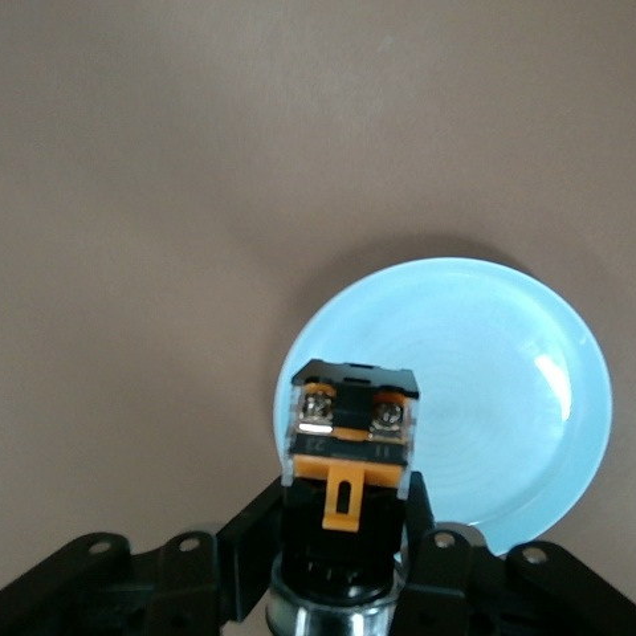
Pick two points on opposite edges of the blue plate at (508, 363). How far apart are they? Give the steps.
True span ~ 18.1 cm
Edges: (310, 319), (601, 456)
Span in pixels = sqrt((601 - 310)**2 + (456 - 319)**2) = 322 px
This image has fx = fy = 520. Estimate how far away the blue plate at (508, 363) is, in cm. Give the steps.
Distance = focal length * true span / span in pixels = 520 * 18.1 / 322 = 29.2 cm
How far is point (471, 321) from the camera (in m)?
0.284
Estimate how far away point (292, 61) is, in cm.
25.6
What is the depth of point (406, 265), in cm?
26.4
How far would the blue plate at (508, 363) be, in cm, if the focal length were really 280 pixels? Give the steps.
Distance = focal length * true span / span in pixels = 280 * 18.1 / 322 = 15.7 cm
